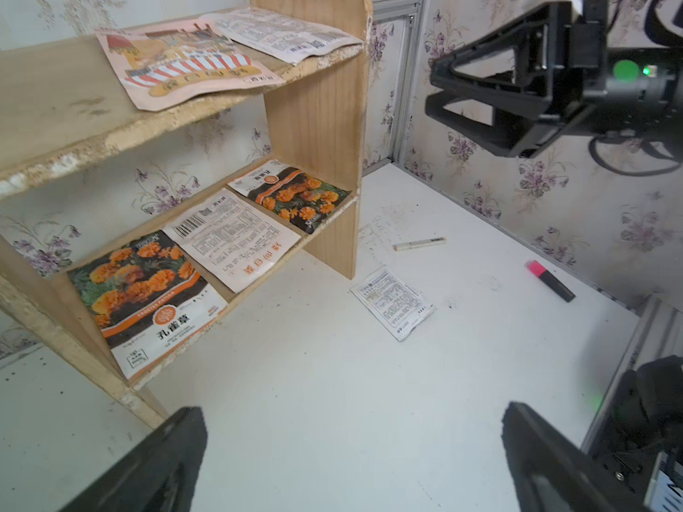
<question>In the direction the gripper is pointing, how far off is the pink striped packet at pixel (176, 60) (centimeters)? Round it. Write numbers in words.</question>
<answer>twenty-five centimetres</answer>
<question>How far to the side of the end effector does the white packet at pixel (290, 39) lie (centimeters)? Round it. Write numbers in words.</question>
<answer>left seven centimetres</answer>
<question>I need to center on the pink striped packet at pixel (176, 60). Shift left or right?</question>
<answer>left</answer>
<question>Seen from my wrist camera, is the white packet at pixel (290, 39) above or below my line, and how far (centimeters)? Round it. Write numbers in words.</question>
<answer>up twelve centimetres</answer>
